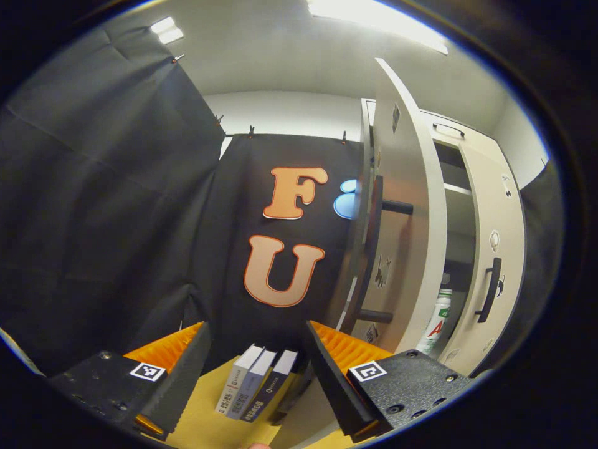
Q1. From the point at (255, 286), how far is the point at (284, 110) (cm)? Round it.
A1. around 200 cm

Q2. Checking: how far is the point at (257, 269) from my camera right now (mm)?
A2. around 801 mm

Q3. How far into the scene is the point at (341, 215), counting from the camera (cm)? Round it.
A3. around 84 cm

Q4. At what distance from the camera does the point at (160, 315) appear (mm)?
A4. around 538 mm

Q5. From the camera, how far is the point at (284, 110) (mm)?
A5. around 1836 mm

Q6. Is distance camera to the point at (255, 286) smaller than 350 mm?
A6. no

